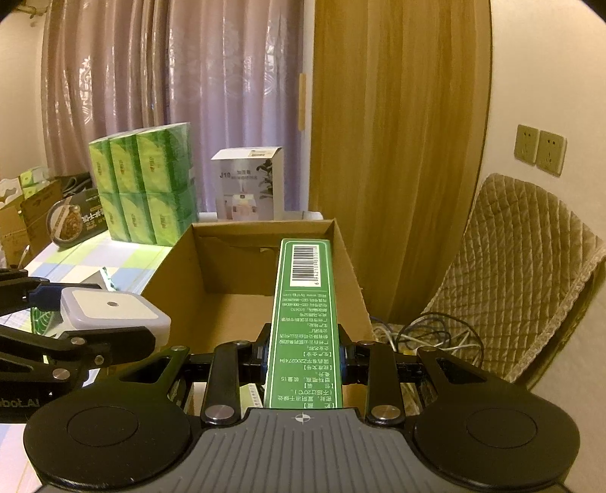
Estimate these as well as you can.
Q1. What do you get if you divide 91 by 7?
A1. Dividing 91 by 7 gives 13.

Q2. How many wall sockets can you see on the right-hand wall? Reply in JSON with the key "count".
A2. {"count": 2}

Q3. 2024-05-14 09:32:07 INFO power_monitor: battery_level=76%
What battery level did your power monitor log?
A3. The logged battery level was 76%.

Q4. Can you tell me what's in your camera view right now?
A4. My gripper is holding up a green packet in front of an open cardboard box, with a table of wrapped packs and boxes on the left, curtains and a wooden panel behind, and a quilted chair on the right.

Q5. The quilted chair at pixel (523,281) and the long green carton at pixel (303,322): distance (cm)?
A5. 57.0

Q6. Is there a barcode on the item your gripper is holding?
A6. Yes, there is.

